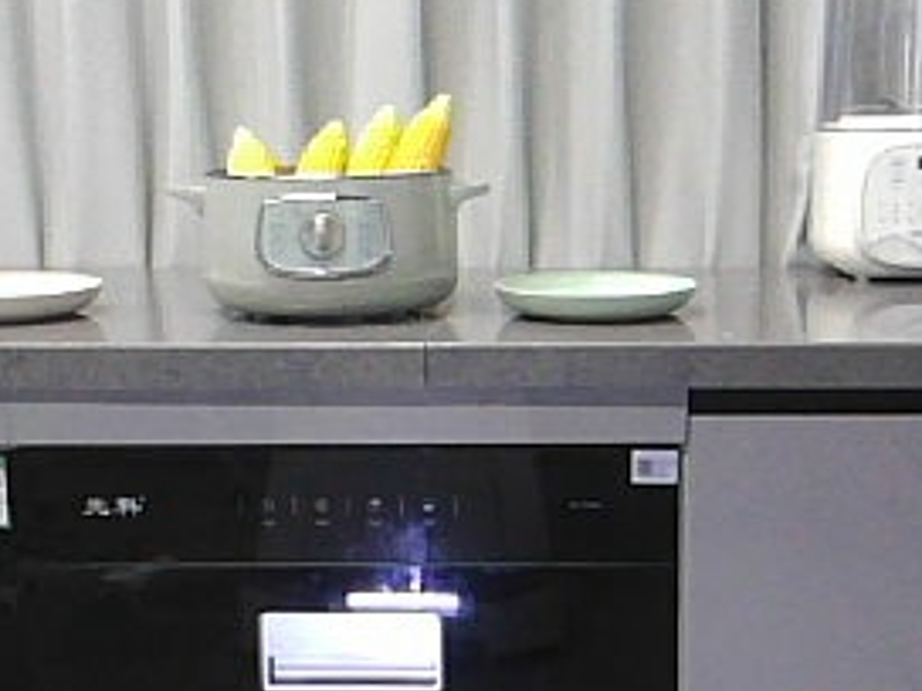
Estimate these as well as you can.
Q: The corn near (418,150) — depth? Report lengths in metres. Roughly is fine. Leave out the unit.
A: 1.6
